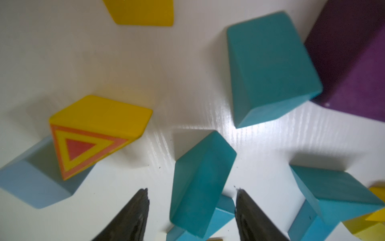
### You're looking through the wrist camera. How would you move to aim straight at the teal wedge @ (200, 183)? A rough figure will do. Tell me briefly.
Roughly 0 centimetres to the right and 2 centimetres up.

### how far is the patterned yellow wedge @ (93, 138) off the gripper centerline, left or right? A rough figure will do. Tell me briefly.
My estimate is 4 centimetres to the left.

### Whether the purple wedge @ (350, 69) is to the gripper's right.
yes

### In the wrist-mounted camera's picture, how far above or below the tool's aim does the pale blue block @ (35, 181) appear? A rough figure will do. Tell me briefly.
Move 3 centimetres up.

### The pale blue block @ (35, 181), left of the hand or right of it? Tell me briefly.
Easy: left.

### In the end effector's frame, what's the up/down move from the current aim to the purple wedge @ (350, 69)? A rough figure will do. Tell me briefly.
8 centimetres up in the wrist view.

